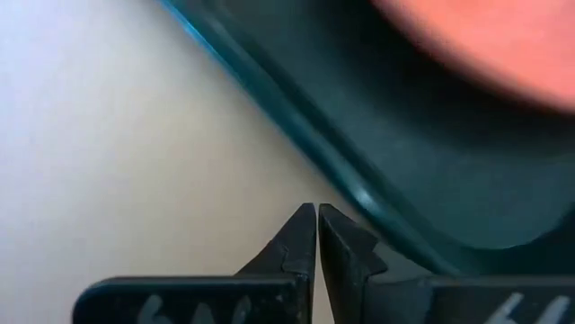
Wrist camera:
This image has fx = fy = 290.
distance from the spot at pixel (252, 112) to the spot at pixel (510, 229) (cm): 14.7
camera depth of the spot at pixel (140, 162) (cm): 14.1
real distance the spot at pixel (51, 179) to the spot at pixel (140, 162) (cm): 4.0
depth reading for the spot at pixel (51, 179) (cm): 13.4
the spot at pixel (121, 141) depth (from camera) (cm): 14.1
